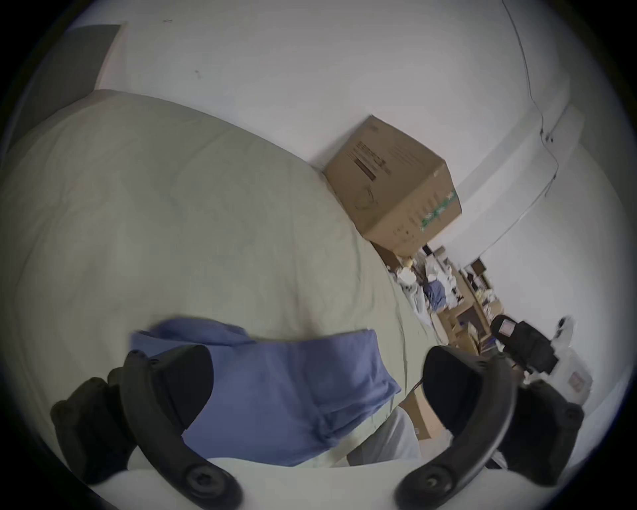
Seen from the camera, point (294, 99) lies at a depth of 743 mm.
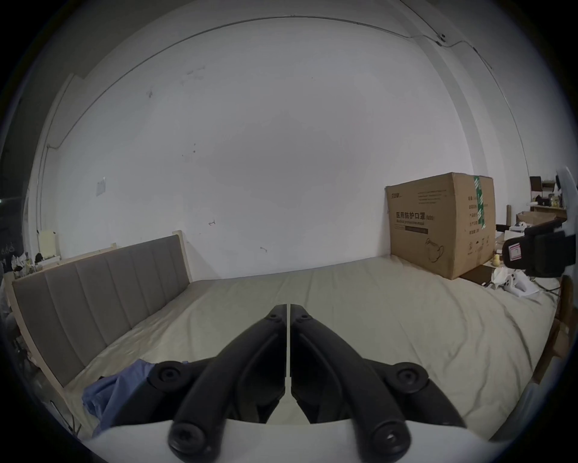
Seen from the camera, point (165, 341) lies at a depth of 423 mm.
